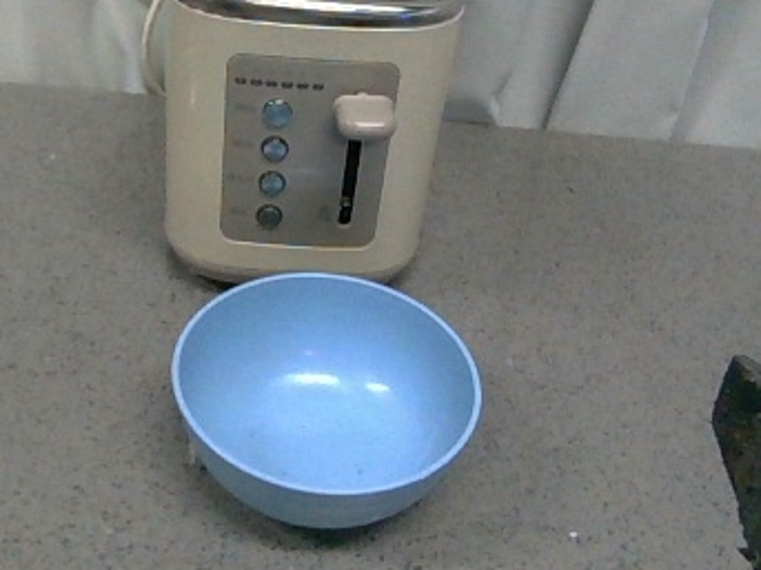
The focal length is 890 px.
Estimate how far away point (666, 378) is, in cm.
48.2
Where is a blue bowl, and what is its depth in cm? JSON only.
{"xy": [327, 389], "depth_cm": 44.8}
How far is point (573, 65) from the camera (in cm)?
68.0
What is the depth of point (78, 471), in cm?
40.4
